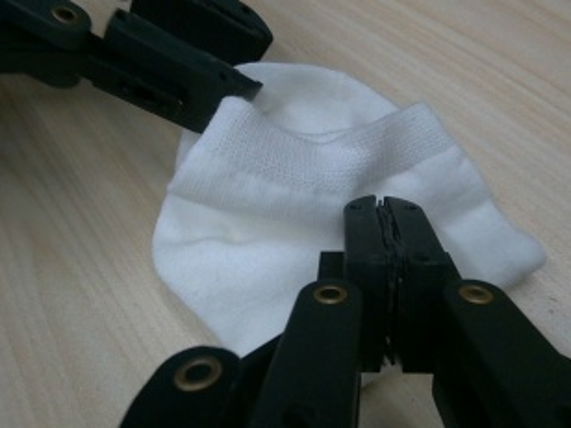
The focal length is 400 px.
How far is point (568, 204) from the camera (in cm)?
11.8
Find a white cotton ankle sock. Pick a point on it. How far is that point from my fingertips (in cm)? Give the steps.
Where the fingertips would meet: at (376, 228), depth ~ 11.2 cm
White cotton ankle sock: at (304, 149), depth ~ 9.0 cm
Ahead = object depth - fingertip depth = 9.0 - 11.2 = -2.2 cm
Right of the fingertips ~ -1.8 cm
Down from the fingertips ~ -1.9 cm
Straight-line distance = sqrt(ahead**2 + right**2 + down**2) = sqrt((-2.2)**2 + (-1.8)**2 + (-1.9)**2) = 3.4 cm
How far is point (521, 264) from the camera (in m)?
0.09
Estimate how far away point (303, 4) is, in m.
0.16
